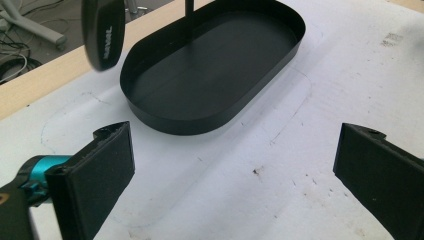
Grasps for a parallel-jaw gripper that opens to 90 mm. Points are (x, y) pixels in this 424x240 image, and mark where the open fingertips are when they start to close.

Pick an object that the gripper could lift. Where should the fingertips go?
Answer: [[236, 93], [252, 114]]

